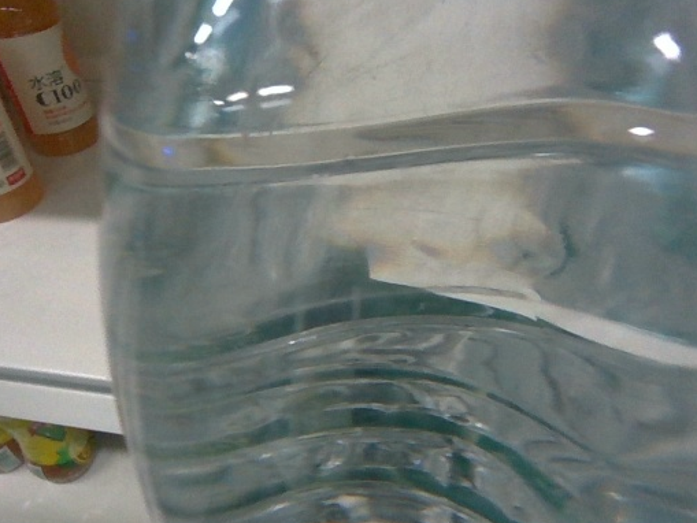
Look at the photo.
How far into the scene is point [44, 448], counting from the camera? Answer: Depth: 508 millimeters.
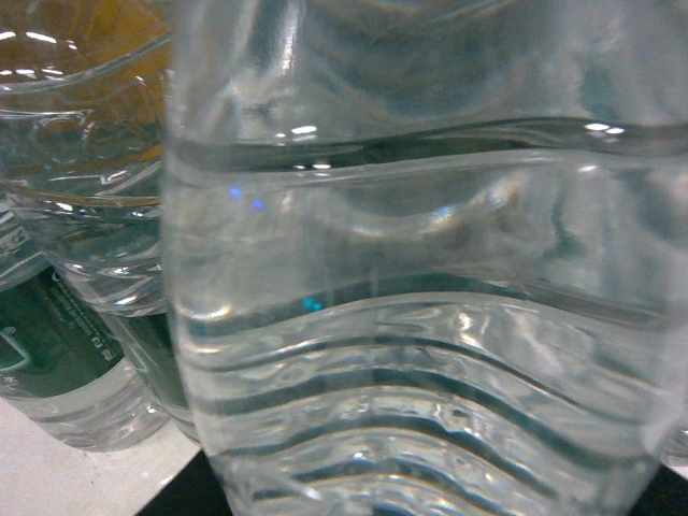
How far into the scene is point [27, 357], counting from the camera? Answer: Depth: 144 millimeters.
